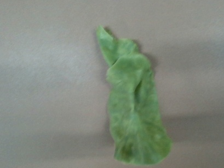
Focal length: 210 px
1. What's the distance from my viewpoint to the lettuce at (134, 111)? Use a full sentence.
Seen from the camera, the lettuce at (134, 111) lies at a depth of 23.0 cm.
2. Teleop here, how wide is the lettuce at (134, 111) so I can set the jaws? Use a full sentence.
The width of the lettuce at (134, 111) is 5.6 cm.
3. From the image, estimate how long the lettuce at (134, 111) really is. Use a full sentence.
Physically, the lettuce at (134, 111) is about 13.8 cm in length.
